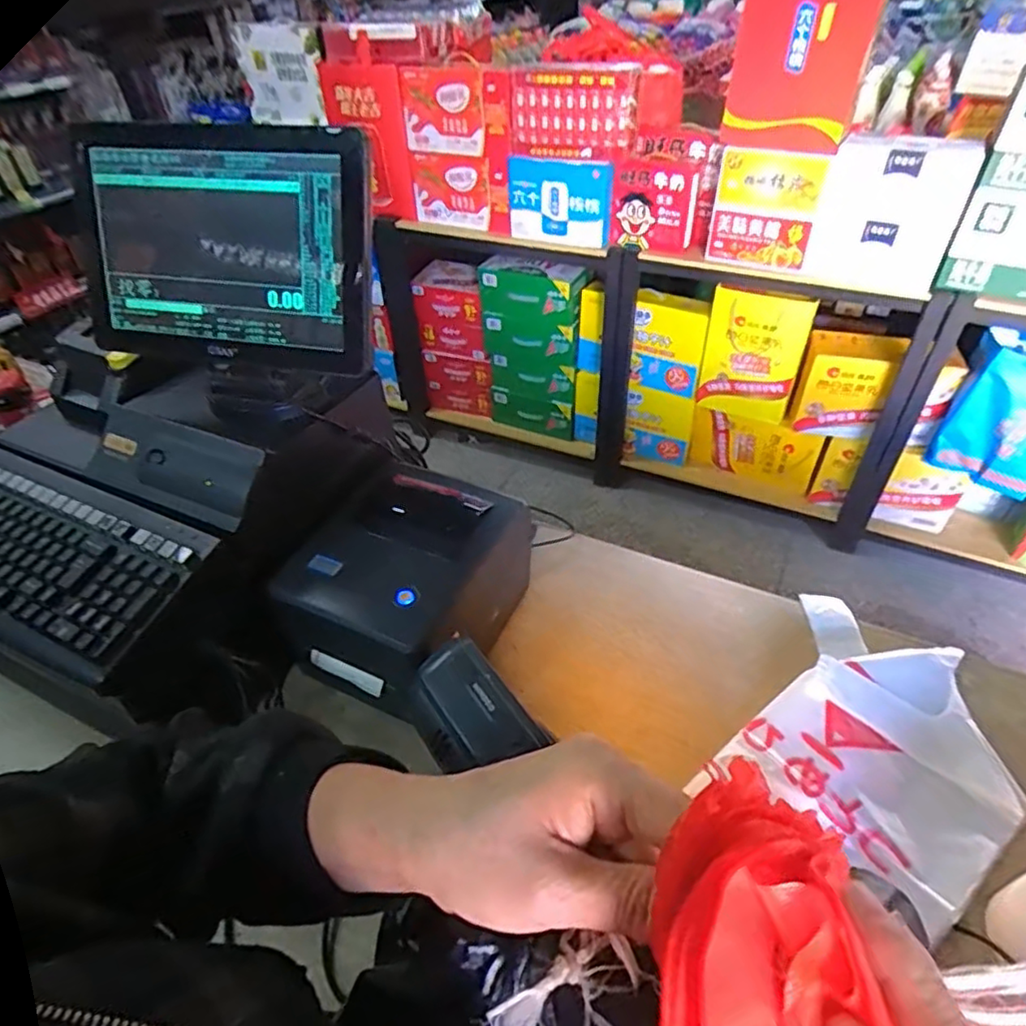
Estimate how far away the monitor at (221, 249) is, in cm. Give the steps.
Opposite edges: (81, 241), (372, 241)
Actual size ≈ 27.3 cm
Size in the image = 372 - 81 = 291 px
Focal length ≈ 640 px
Distance = focal length * actual size / size in the image = 640 * 27.3 / 291 = 60.0 cm
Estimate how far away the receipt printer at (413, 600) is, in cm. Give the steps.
Opposite edges: (312, 676), (507, 496)
Actual size ≈ 28.9 cm
Size in the image = sqrt((507 - 312)^2 + (676 - 496)^2) = 265 px
Distance = focal length * actual size / size in the image = 640 * 28.9 / 265 = 69.8 cm
